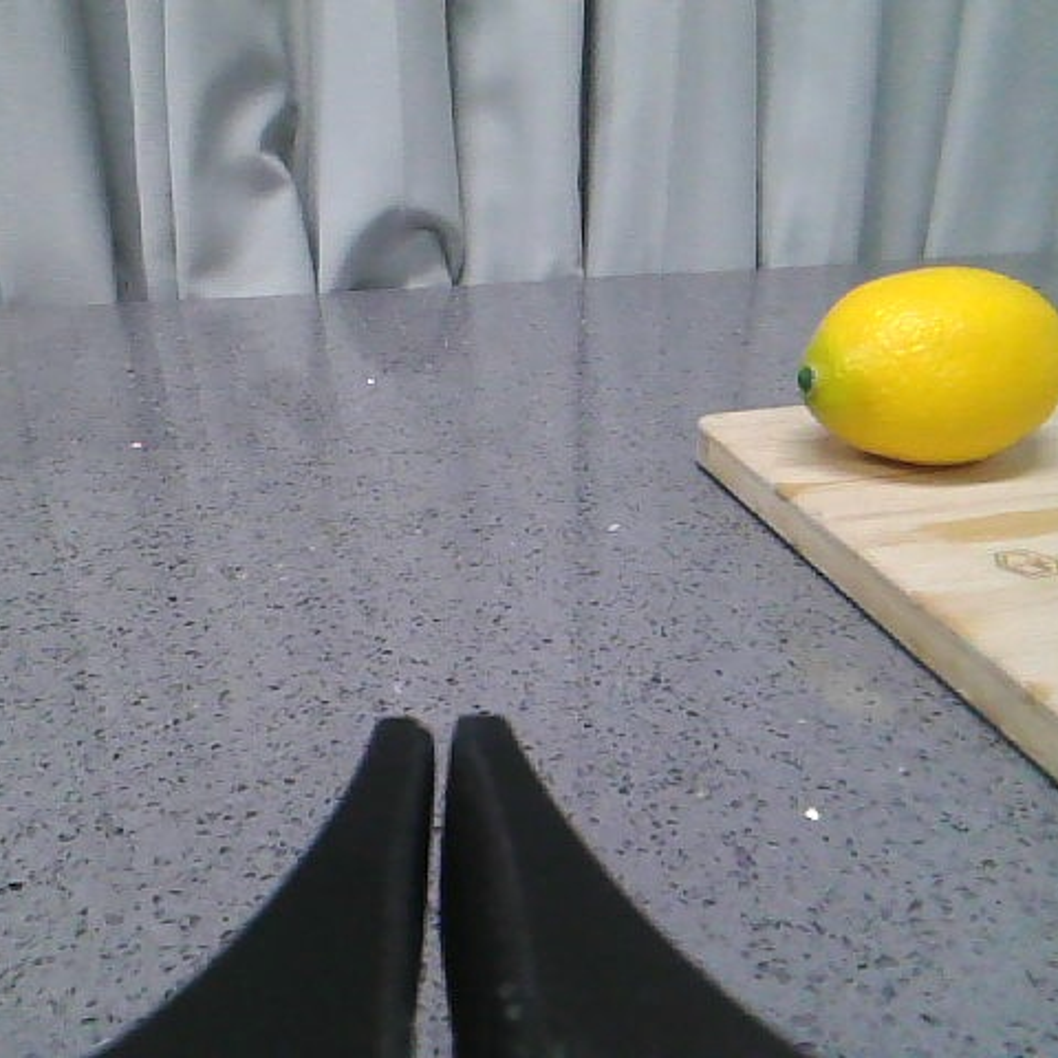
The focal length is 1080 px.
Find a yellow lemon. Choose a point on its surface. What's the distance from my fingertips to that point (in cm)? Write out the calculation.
Where the fingertips would meet: pixel (438, 793), depth ≈ 11.6 cm
Yellow lemon: pixel (937, 364), depth ≈ 32.5 cm
Forward = object depth - fingertip depth = 32.5 - 11.6 = 20.9 cm
Right of the fingertips ≈ 14.8 cm
Down from the fingertips ≈ -6.9 cm
Total distance = sqrt(forward^2 + right^2 + down^2) = sqrt(20.9^2 + 14.8^2 + (-6.9)^2) = 26.5 cm
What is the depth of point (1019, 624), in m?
0.264
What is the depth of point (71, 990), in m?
0.196
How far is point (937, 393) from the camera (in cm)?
32.5
